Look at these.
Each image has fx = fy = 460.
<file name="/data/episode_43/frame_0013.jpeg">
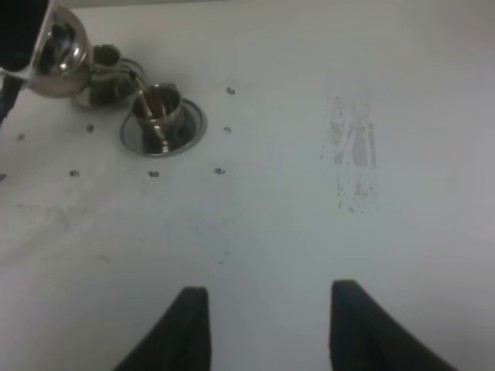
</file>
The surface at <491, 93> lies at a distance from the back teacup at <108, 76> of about 440 millimeters.
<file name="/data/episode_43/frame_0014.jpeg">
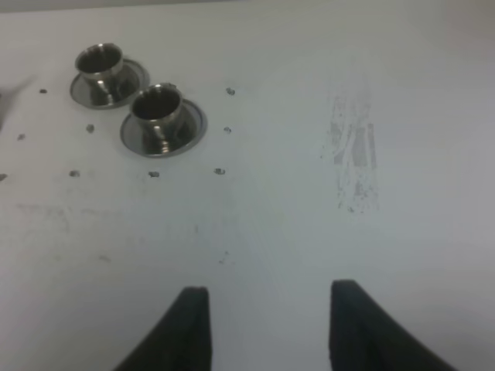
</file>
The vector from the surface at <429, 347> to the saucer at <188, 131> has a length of 320 millimeters.
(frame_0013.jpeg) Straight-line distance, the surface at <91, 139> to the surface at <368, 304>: 491 millimeters.
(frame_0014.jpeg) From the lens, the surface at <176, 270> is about 417 millimeters away.
